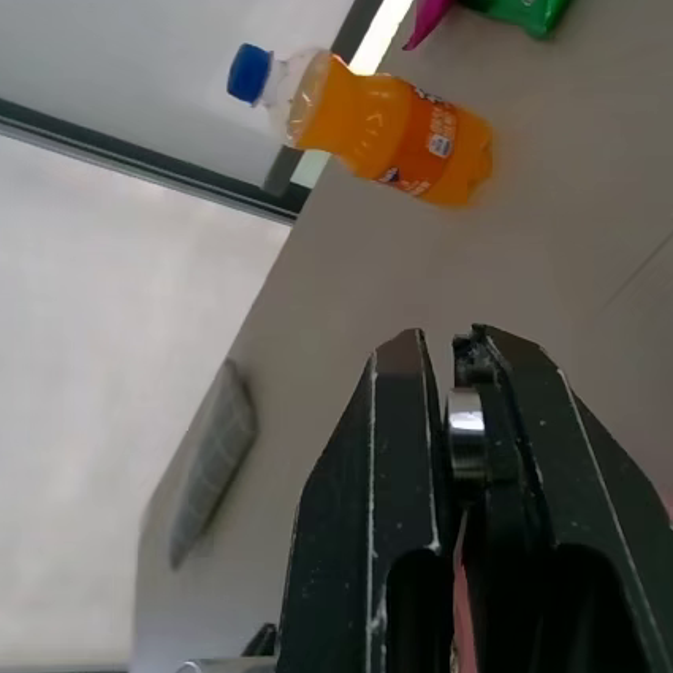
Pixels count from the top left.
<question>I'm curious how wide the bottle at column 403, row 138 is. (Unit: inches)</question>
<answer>Around 2.0 in across.</answer>
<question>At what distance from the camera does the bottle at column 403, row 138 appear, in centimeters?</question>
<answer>Maybe 36.0 cm.</answer>
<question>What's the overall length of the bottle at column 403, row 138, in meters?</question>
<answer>0.163 m, roughly.</answer>
